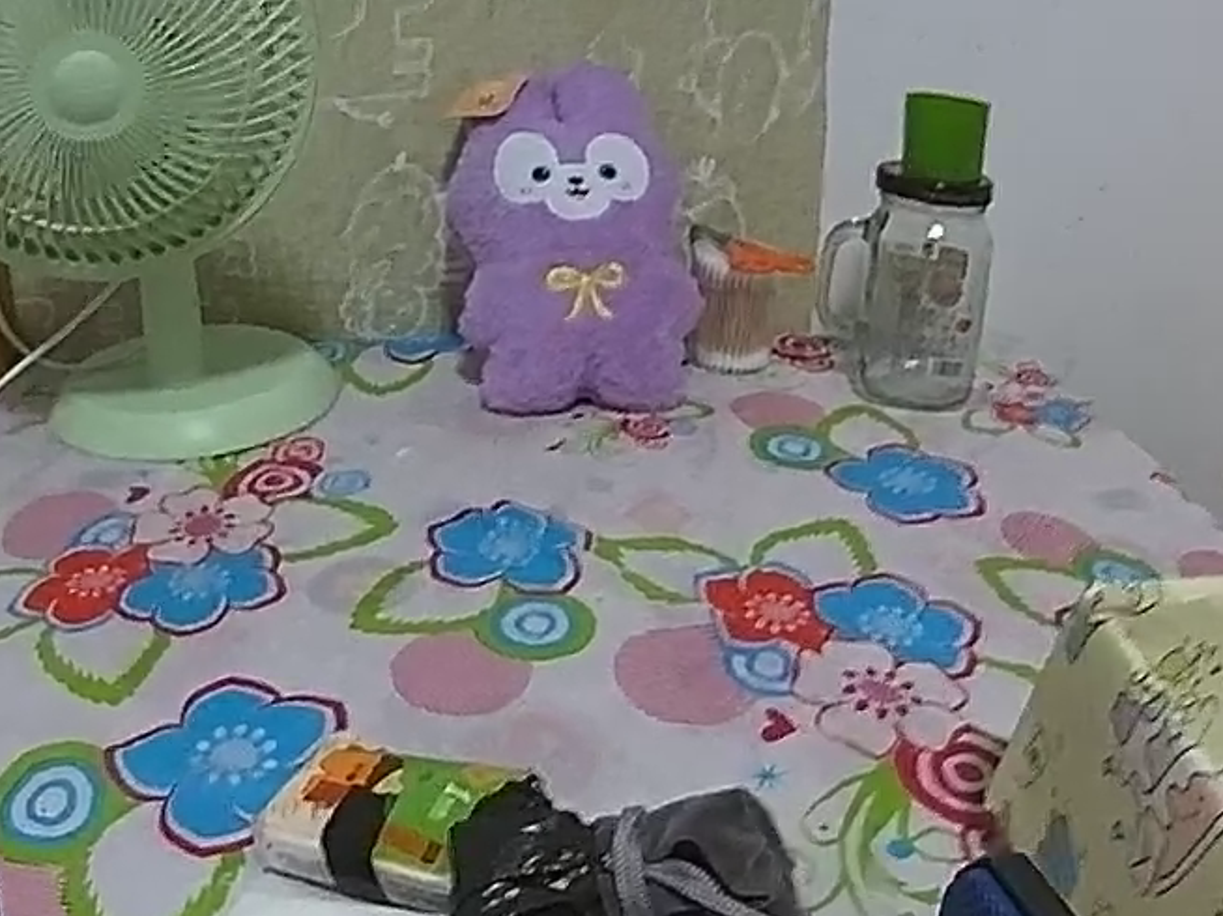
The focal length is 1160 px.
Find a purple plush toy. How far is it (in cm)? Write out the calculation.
Location: (573, 242)
Opposite edges: (467, 254), (685, 231)
Size in pixels = sqrt((685 - 467)^2 + (254 - 231)^2) = 219 px
Physical size: about 12.8 cm
Distance from the camera = focal length * physical size / size in pixels = 1160 * 12.8 / 219 = 67.8 cm
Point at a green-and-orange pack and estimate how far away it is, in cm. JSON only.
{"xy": [386, 821], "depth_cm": 32.4}
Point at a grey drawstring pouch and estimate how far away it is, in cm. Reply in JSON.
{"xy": [713, 858], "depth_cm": 28.2}
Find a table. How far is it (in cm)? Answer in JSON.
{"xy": [264, 606], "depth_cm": 48.0}
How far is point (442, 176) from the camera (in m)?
0.729
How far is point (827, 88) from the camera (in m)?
0.702
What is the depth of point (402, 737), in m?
0.401
